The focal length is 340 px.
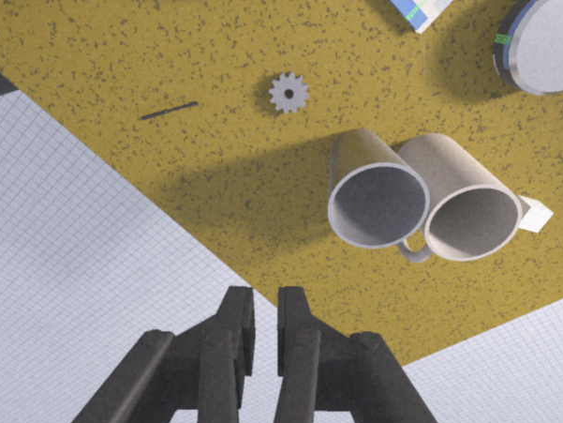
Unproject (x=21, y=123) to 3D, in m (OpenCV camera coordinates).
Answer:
(-0.999, -0.338, 1.315)

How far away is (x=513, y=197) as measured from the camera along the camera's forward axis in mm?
256

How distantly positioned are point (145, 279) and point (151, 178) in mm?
1483

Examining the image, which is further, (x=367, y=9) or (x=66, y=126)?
(x=66, y=126)

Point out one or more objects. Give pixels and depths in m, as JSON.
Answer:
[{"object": "cup", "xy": [373, 192], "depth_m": 0.340}, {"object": "block", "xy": [533, 214], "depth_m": 0.363}, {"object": "gear", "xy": [285, 85], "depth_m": 0.318}, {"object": "can", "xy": [541, 41], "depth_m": 0.271}, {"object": "mug", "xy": [465, 214], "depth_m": 0.329}]

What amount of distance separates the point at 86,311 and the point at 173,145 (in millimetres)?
1870

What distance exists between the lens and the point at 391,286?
458mm

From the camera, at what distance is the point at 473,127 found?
0.343 metres

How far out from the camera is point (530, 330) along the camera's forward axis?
181.5 centimetres

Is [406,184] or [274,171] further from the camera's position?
[274,171]

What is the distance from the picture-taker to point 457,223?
326 millimetres

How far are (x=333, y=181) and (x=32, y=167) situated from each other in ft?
5.154

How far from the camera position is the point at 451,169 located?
27.9cm

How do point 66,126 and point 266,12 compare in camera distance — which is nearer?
point 266,12

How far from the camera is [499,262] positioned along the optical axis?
430mm

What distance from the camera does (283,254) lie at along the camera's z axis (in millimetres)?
436

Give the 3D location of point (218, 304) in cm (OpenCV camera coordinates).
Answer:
(-32.8, 48.4, 179.4)

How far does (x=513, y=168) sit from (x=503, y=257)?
4.85 inches
